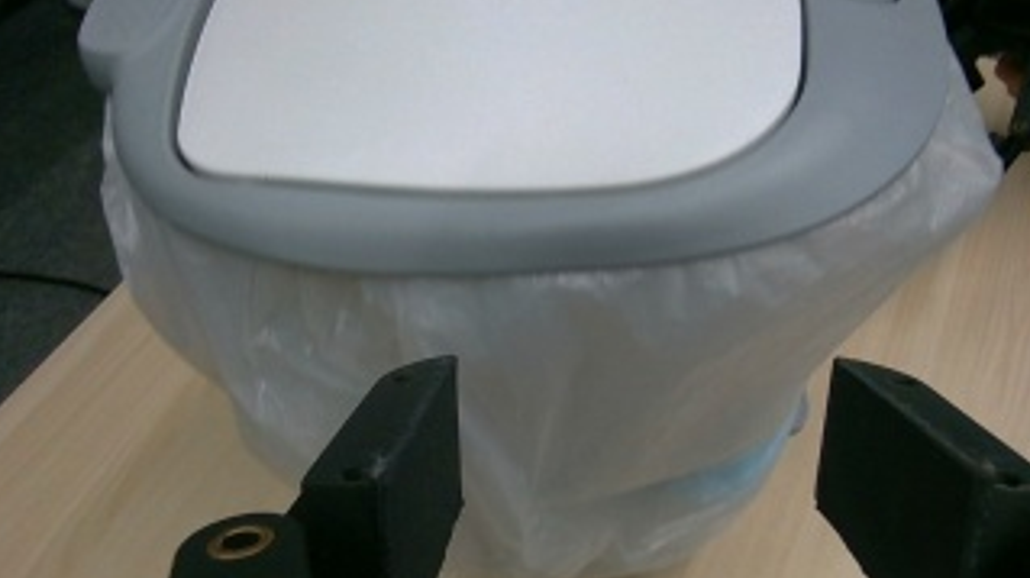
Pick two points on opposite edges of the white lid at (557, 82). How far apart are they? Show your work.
Real size ≈ 14.3 cm
Edge pixels: (188, 82), (799, 82)
Size in the image = 799 - 188 = 611 px
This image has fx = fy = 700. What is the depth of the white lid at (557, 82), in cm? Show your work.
Depth = focal length · real size / size in the image = 700 · 14.3 / 611 = 16.4 cm
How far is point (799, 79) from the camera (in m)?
0.158
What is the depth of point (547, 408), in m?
0.169
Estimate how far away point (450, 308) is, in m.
0.148
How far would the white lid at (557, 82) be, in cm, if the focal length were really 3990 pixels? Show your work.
Depth = focal length · real size / size in the image = 3990 · 14.3 / 611 = 93.4 cm
